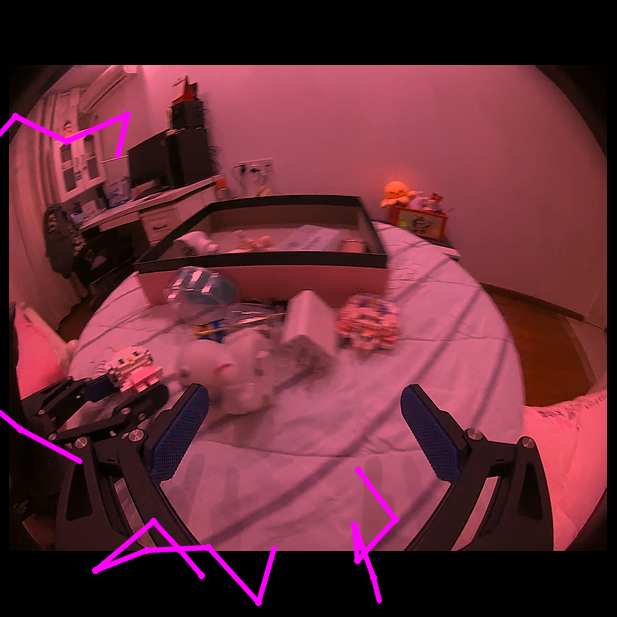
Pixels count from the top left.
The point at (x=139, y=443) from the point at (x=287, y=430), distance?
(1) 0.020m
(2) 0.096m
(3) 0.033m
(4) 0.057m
(2) 0.096m
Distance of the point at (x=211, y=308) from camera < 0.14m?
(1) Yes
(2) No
(2) No
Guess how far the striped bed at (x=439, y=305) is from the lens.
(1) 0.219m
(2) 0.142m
(1) 0.219m
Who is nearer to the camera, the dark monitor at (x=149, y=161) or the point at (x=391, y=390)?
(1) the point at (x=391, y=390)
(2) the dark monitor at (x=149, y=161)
(1) the point at (x=391, y=390)
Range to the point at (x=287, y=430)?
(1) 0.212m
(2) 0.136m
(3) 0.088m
(2) 0.136m
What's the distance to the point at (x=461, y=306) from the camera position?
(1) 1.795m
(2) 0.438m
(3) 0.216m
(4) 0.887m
(3) 0.216m
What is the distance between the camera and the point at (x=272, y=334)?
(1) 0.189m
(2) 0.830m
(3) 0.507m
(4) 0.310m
(1) 0.189m
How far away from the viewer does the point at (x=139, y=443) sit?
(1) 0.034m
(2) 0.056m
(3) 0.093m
(2) 0.056m
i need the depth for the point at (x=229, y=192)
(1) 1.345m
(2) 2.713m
(1) 1.345m
